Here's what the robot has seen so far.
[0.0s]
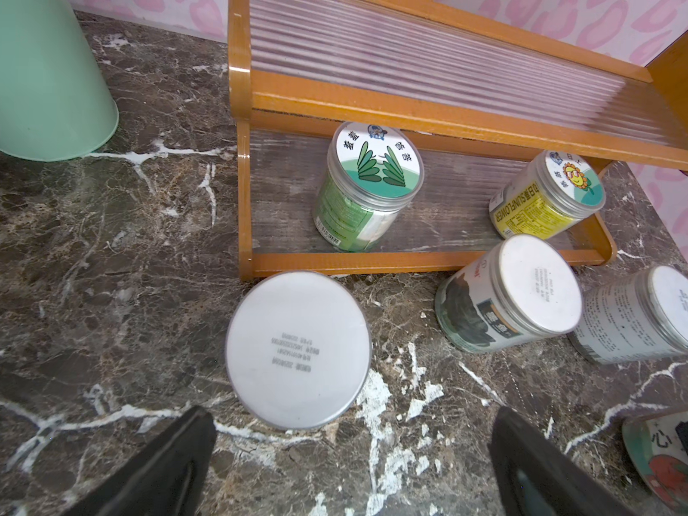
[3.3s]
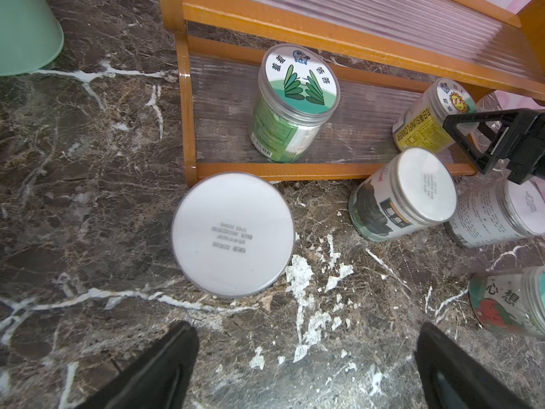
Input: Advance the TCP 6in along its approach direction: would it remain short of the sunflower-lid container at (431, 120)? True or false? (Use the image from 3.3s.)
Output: true
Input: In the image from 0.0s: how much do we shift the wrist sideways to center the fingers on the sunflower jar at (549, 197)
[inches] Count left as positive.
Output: -8.4
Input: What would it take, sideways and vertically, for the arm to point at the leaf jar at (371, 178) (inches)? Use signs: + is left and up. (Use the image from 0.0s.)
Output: (-0.7, 1.5)
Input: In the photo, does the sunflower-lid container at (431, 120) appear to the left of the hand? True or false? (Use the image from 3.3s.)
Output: false
